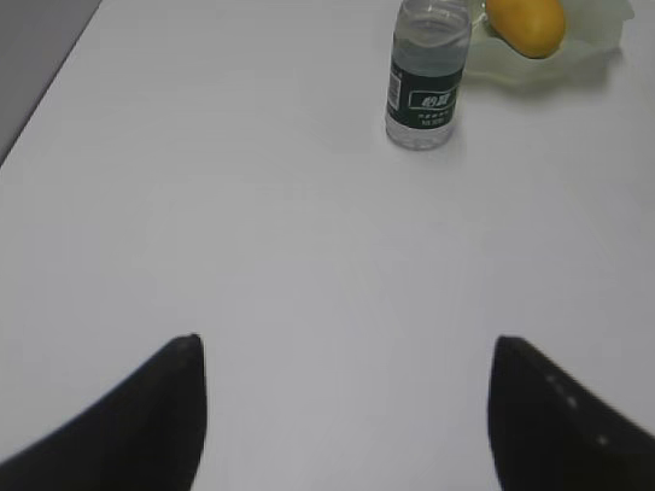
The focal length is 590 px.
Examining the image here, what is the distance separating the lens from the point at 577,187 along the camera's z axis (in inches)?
18.90

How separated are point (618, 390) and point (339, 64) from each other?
0.389 m

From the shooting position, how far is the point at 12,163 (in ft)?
1.648

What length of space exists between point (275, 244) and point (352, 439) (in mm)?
156

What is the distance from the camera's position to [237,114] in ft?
1.784

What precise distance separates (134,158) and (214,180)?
0.076 meters

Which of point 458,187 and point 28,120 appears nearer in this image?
point 458,187

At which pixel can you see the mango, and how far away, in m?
[525, 13], 0.565 m

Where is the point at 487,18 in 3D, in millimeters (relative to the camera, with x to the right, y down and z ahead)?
(173, -244, 631)

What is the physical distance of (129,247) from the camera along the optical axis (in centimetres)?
44.3

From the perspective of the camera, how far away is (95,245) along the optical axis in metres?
0.445

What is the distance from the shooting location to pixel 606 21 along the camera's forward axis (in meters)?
0.576

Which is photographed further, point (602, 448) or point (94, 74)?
point (94, 74)

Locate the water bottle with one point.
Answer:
[428, 59]

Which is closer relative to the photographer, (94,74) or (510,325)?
(510,325)

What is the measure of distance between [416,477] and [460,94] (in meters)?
0.359

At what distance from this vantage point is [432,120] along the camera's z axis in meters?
0.482

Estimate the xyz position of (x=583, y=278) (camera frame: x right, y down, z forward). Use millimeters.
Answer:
(181, 23, 423)

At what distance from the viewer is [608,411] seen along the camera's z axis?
9.0cm
